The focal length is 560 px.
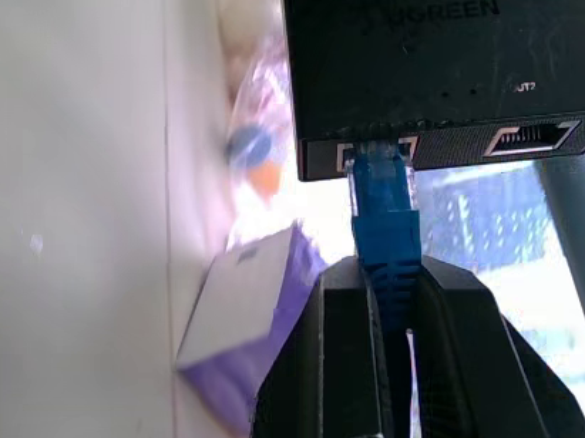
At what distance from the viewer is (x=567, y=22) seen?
3.90 inches

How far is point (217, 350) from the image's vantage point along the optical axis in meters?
0.26

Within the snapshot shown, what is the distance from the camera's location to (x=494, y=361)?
65mm

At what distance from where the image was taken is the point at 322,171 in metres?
0.11

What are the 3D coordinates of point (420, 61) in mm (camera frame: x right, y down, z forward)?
(22, -27, 98)

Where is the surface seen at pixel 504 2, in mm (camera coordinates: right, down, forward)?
(37, -38, 100)

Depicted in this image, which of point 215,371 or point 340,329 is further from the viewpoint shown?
point 215,371

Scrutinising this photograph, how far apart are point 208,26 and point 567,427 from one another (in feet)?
1.47

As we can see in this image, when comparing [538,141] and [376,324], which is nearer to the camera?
[376,324]

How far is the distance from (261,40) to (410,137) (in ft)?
1.30

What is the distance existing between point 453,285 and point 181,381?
0.21 meters

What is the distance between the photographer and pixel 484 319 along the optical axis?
0.07m

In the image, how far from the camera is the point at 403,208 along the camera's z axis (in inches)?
3.63

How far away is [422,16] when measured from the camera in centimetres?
10.1

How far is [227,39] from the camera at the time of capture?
0.46 m

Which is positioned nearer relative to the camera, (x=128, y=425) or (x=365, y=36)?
(x=365, y=36)
